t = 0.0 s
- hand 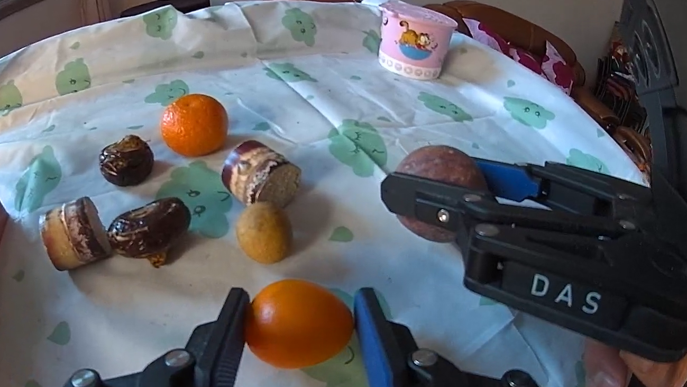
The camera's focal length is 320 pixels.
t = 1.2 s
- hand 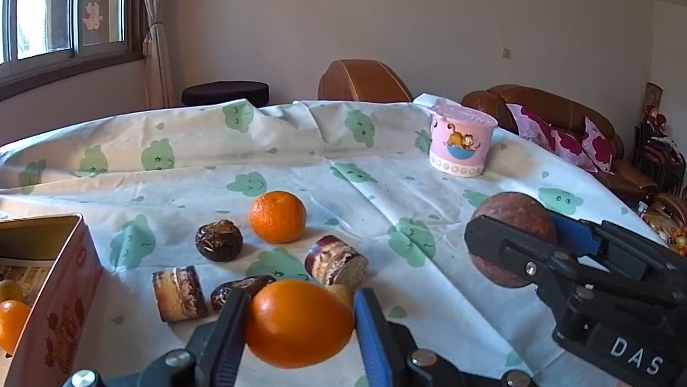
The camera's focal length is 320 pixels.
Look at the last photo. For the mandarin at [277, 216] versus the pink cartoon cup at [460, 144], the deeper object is the pink cartoon cup.
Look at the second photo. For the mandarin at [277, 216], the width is 47 mm.
